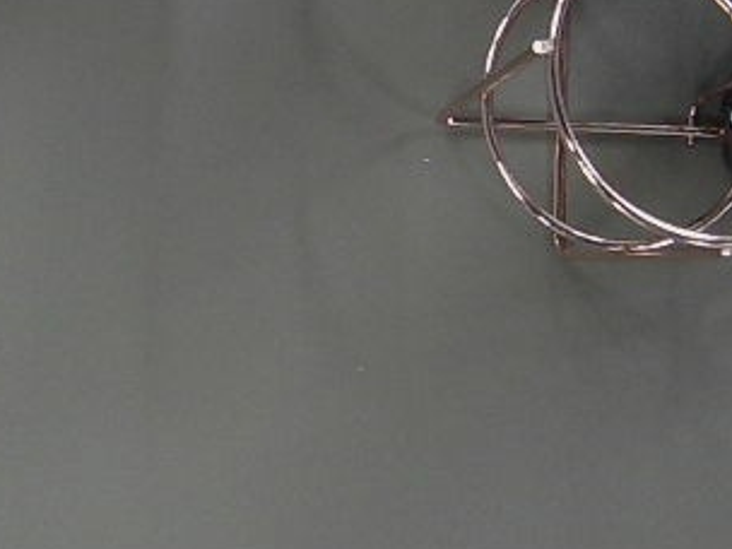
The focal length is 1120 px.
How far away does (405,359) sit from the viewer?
0.38 m

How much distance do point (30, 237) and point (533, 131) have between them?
17.4 centimetres

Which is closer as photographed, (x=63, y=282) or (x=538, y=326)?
(x=63, y=282)

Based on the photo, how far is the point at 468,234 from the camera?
15.15 inches

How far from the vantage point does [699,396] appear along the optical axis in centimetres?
39.8

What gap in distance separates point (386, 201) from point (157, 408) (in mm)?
103

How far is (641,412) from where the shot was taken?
394 mm

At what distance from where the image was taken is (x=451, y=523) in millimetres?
383

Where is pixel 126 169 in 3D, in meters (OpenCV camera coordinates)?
(-0.079, -0.035, 0.366)

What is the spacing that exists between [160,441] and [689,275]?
190 millimetres

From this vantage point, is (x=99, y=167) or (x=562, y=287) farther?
(x=562, y=287)

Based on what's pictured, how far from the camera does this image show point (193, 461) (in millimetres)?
369

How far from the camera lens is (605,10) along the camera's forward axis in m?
0.39

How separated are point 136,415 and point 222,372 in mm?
32

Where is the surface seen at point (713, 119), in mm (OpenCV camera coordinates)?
(120, -54, 397)

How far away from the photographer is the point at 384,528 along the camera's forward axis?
0.38 meters
